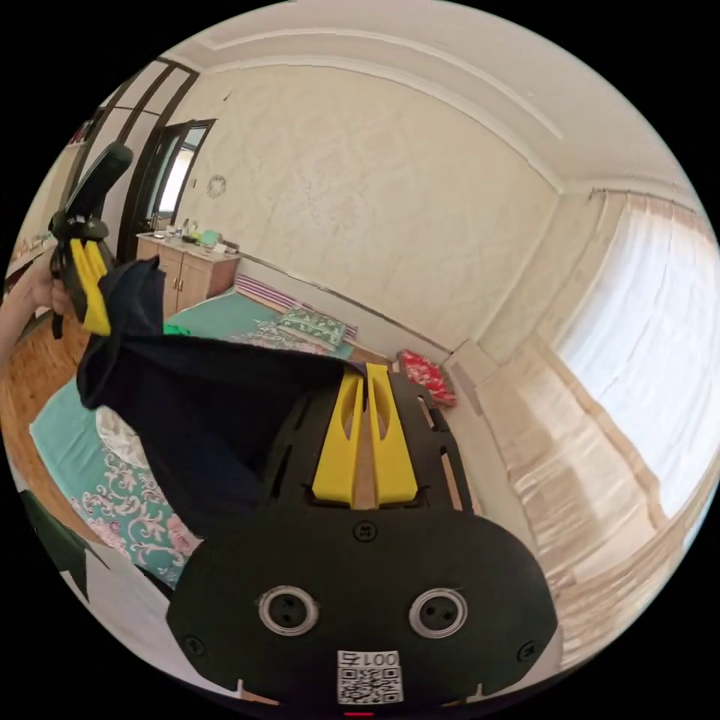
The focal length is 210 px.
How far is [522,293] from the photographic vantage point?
1616 mm

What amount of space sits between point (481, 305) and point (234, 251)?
7.881ft

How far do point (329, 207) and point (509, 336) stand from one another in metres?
1.906

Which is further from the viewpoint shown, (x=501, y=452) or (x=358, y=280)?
(x=358, y=280)

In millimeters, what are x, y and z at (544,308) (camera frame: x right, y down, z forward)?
(1525, -503, 1335)

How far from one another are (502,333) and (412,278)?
3.238 feet

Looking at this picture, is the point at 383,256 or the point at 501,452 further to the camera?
the point at 383,256

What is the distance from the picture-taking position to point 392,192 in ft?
4.472

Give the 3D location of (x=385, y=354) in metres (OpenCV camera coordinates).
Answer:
(0.229, -0.148, 2.144)

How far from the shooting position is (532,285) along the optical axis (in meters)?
1.516

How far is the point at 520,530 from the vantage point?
0.724m

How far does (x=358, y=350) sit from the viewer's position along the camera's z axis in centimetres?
194.7

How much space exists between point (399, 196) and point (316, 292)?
1.099 metres

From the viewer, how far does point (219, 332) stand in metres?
1.168

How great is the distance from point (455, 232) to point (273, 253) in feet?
5.288

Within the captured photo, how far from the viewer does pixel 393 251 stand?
64.43 inches

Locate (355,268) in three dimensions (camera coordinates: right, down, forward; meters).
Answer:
(-0.059, -0.872, 1.717)

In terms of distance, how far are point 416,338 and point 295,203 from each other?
1.676 meters

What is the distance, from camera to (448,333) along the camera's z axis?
202.3 cm

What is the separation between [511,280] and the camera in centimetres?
169.3
